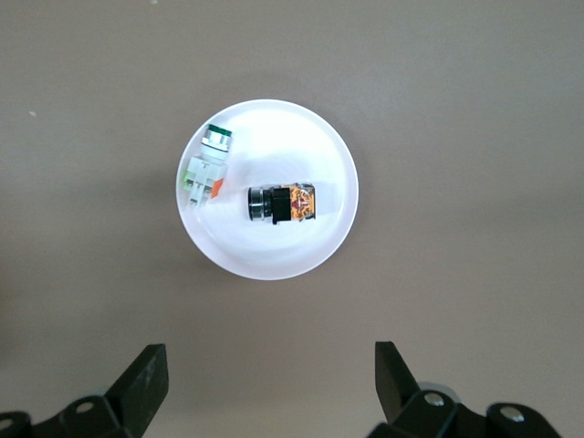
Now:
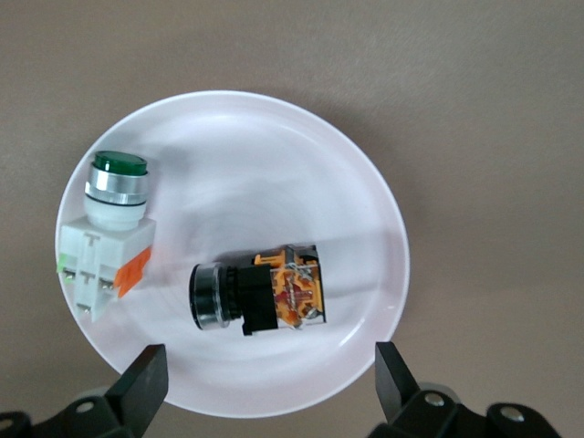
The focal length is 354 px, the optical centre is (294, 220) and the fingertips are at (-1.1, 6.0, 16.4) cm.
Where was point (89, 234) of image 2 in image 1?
[204, 162]
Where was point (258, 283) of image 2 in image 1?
[283, 195]
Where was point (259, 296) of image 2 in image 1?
[283, 200]
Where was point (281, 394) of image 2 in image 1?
[288, 268]
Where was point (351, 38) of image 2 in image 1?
[336, 81]
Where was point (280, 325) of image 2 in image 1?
[292, 219]
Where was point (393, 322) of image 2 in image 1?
[350, 223]
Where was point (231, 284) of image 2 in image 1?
[269, 196]
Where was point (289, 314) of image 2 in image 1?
[297, 213]
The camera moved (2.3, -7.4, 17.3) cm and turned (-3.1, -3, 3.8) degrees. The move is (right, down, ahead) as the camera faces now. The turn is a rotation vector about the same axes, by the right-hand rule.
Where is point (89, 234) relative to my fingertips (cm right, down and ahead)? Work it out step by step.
Same point in image 1: (204, 162)
Lens distortion: small
With the camera's turn undone = (204, 162) rotated by (3.1, 3, -3.8) degrees = (218, 148)
Parallax in x = 218 - 89 = 129 px
Pixels from centre = 218 - 294 = -76 px
Depth = (focal length × move right - pixels from centre × move ahead) / parallax = (354 × 2.3 - (-76) × 17.3) / 129 = (814.2 - (-1314.8)) / 129 = 2129 / 129 = 16.5 cm
Right of the camera = (x - centre x) × depth / focal length = (89 - 294) × 16.5 / 354 = -9.6 cm
Down from the camera = (y - centre y) × depth / focal length = (234 - 220) × 16.5 / 354 = 0.7 cm
Offset = (right, down, depth) - fingertips = (-9.6, 0.7, 16.5) - (-1.1, 6.0, 16.4) = (-8.5, -5.3, 0.1) cm
Would the fingertips close on that exact spot? no
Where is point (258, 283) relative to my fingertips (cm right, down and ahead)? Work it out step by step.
Same point in image 1: (283, 195)
Lens distortion: small
With the camera's turn undone = (283, 195) rotated by (3.1, 3, -3.8) degrees = (299, 176)
Parallax in y = 176 - 283 = -107 px
Pixels from centre = 176 - 220 = -44 px
Depth = (focal length × move down - pixels from centre × move ahead) / parallax = (354 × (-7.4) - (-44) × 17.3) / (-107) = (-2619.6 - (-761.2)) / (-107) = -1858.4 / (-107) = 17.4 cm
Right of the camera = (x - centre x) × depth / focal length = (258 - 294) × 17.4 / 354 = -1.8 cm
Down from the camera = (y - centre y) × depth / focal length = (283 - 220) × 17.4 / 354 = 3.1 cm
Offset = (right, down, depth) - fingertips = (-1.8, 3.1, 17.4) - (-1.1, 6.0, 16.4) = (-0.7, -2.9, 1.0) cm
Would the fingertips close on that exact spot? no
